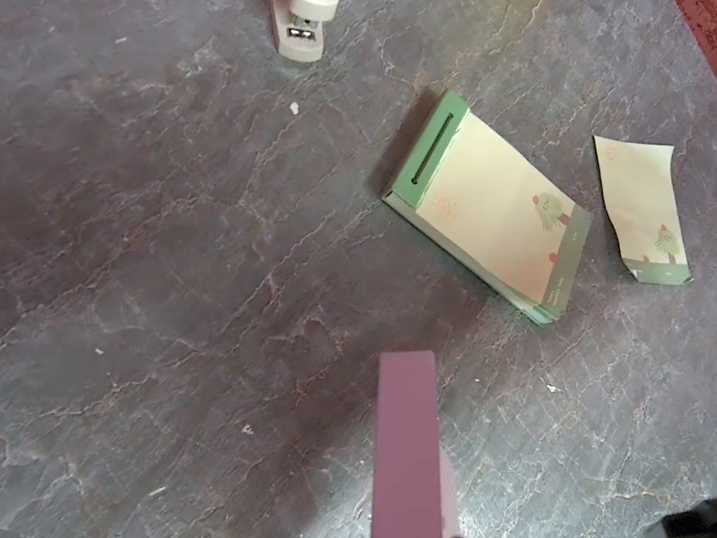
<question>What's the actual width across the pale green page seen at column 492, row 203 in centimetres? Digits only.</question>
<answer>10.4</answer>
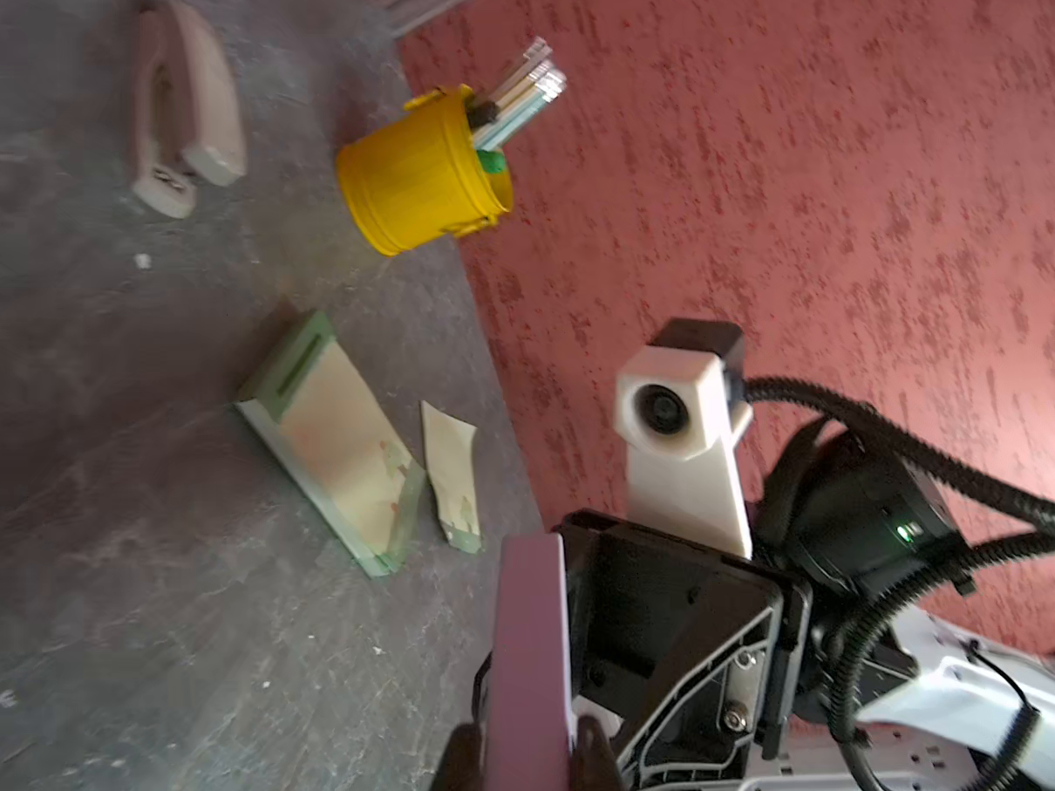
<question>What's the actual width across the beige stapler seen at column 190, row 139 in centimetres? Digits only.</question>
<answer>5.1</answer>
